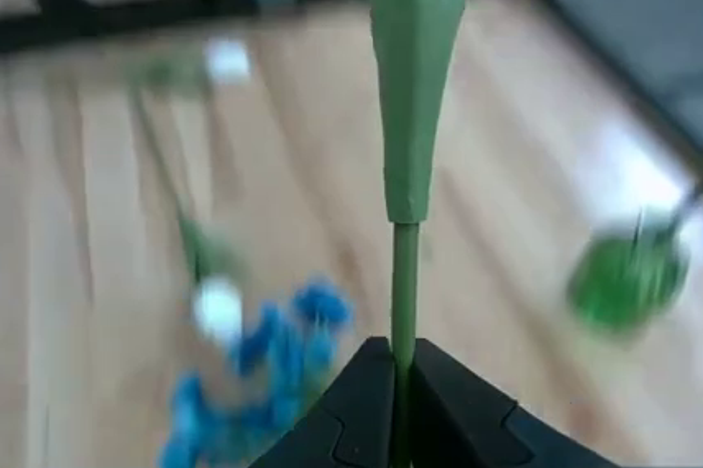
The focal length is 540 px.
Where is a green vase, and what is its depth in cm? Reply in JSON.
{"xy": [628, 279], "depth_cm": 35.2}
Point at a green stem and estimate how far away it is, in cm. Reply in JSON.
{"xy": [404, 230], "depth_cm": 9.7}
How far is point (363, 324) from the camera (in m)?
0.39
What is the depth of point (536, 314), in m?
0.40
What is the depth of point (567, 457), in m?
0.06
